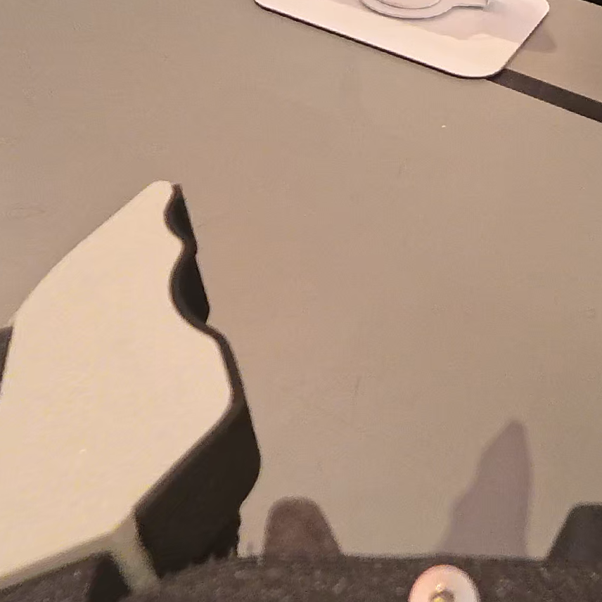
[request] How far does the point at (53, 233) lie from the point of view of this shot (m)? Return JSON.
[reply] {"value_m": 0.328}
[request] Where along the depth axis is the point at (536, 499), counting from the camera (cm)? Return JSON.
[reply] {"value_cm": 22.1}
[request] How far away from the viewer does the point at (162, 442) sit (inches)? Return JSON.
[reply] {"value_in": 3.0}
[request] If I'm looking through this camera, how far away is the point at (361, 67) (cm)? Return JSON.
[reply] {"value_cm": 40.1}
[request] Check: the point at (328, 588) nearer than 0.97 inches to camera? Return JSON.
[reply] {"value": false}
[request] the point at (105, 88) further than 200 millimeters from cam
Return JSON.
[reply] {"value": true}
